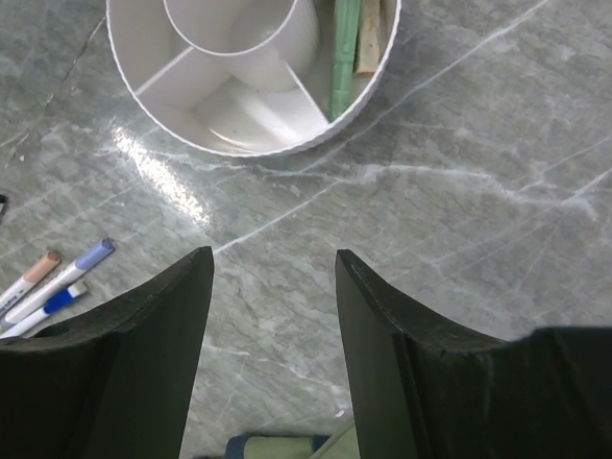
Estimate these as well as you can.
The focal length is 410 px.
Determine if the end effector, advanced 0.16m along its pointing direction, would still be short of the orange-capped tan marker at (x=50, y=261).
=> No.
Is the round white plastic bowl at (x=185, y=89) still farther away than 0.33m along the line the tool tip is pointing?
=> No.
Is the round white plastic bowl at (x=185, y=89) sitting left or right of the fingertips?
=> Left.
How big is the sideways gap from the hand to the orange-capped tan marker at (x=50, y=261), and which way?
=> Around 0.189m left.
